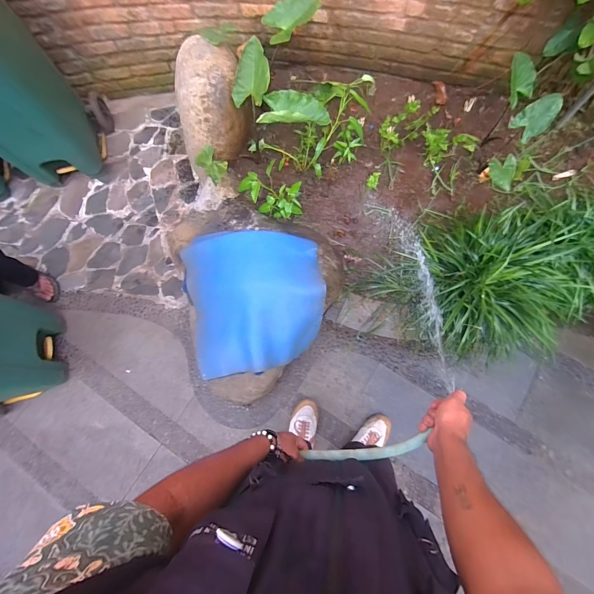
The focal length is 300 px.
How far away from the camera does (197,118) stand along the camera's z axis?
1.225 metres

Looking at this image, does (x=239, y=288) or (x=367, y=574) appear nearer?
(x=367, y=574)

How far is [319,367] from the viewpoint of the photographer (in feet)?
4.401

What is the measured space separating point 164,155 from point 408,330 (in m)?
1.500

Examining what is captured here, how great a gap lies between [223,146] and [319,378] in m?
1.077

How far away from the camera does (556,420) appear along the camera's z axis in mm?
1236

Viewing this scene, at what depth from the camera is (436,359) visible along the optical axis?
1272mm

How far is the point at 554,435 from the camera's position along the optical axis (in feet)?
4.011

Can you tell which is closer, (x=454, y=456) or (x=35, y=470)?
(x=454, y=456)

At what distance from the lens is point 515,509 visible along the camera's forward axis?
3.809 feet

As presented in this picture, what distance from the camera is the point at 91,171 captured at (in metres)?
1.539

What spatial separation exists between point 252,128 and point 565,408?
1782mm

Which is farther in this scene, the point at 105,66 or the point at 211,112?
the point at 105,66

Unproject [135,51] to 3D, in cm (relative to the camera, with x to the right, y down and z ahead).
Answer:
(-80.6, -122.3, 151.1)

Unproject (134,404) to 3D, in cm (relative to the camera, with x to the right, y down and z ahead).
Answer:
(-70.8, 46.9, 132.5)

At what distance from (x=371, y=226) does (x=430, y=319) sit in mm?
480

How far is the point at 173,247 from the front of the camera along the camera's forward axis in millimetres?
1453

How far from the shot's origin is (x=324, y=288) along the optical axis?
1.117 metres

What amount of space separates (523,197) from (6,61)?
2.116 metres

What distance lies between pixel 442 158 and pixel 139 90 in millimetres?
1716

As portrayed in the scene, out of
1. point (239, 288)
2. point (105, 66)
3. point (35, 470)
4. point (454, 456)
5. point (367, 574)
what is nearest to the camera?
point (367, 574)

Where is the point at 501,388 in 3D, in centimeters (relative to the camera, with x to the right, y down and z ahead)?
(84.8, 38.0, 125.8)

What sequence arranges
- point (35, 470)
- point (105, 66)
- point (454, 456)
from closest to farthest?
point (454, 456) → point (35, 470) → point (105, 66)
